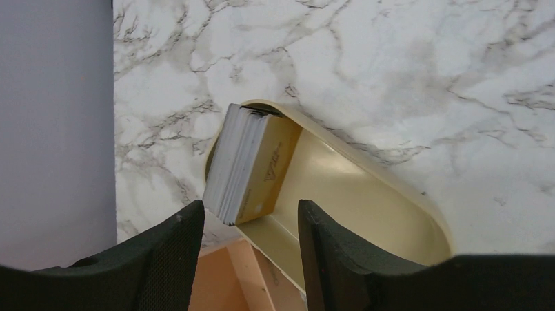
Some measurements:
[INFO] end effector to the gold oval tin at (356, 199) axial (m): 0.048
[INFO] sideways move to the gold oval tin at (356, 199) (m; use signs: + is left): -0.079
